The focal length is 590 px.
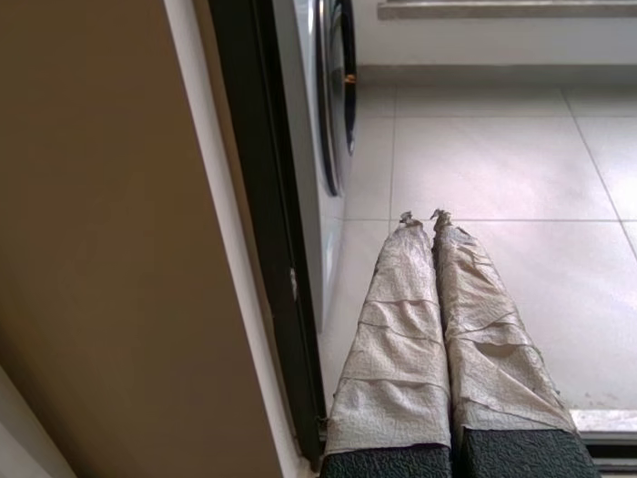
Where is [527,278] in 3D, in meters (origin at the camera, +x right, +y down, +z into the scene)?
(0.463, 0.087, 1.266)

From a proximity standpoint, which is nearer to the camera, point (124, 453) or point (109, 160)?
point (109, 160)

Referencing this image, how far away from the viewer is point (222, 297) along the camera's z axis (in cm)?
55.5

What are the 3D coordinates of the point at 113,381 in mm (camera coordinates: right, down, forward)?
(-212, 150, 633)

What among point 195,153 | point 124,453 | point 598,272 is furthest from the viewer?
point 598,272

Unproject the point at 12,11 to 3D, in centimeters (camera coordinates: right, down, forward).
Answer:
(-19.5, -14.5, 40.8)

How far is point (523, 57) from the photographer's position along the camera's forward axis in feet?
6.281

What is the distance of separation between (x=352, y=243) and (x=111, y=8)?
3.369 feet

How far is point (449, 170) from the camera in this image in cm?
157.8

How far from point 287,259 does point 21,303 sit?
0.250 metres

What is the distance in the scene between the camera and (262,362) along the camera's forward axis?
0.653 metres

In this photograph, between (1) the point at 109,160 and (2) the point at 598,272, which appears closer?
(1) the point at 109,160

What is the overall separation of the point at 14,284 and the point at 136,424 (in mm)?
221

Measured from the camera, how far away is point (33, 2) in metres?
0.403

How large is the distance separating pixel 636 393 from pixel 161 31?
1.018 metres

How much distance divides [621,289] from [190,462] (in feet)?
3.164

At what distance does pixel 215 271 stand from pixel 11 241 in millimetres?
168

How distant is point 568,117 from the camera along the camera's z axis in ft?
5.664

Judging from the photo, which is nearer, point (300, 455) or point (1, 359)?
point (1, 359)

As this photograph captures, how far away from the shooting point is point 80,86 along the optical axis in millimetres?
436

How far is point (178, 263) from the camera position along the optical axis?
1.745ft

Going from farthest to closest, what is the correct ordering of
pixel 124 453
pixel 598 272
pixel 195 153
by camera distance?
pixel 598 272 → pixel 124 453 → pixel 195 153

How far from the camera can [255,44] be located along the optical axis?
495mm
